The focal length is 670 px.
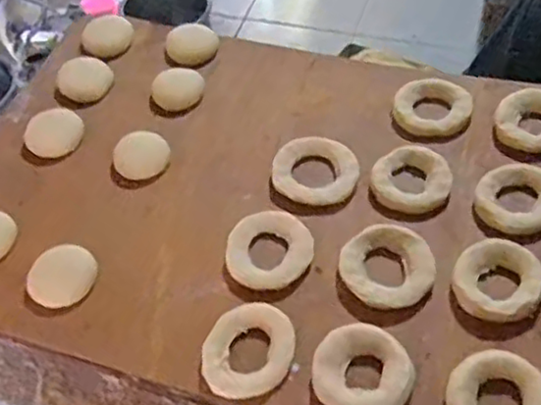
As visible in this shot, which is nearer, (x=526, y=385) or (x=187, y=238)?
(x=526, y=385)

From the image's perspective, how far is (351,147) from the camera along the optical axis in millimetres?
677

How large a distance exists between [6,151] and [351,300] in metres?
0.395

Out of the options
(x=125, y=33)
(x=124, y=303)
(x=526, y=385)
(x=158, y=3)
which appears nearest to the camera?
(x=526, y=385)

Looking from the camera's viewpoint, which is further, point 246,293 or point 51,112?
point 51,112

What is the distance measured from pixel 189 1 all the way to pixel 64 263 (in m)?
1.792

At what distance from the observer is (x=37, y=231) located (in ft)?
2.148

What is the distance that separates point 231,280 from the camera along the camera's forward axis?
0.583 m

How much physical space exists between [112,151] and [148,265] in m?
0.140

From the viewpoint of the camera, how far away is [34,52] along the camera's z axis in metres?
2.212

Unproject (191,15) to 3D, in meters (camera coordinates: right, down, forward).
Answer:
(-0.261, -0.624, 2.275)

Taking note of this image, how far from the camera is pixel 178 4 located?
2.232m

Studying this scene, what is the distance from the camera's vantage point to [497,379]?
0.500m

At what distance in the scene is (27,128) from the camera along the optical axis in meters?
0.720

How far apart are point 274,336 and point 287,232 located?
0.104m

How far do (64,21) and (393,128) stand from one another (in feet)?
6.011

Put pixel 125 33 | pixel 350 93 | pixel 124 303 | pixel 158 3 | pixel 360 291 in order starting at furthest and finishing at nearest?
pixel 158 3 → pixel 125 33 → pixel 350 93 → pixel 124 303 → pixel 360 291

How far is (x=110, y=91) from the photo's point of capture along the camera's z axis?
29.90 inches

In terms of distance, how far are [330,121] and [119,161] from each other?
0.730 ft

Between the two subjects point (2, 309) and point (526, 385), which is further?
point (2, 309)

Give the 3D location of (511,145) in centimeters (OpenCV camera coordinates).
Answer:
(23.0, -5.4, 64.6)

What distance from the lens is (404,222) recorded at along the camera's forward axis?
2.042 ft

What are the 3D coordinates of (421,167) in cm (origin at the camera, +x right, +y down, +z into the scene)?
(14.5, -3.4, 64.8)
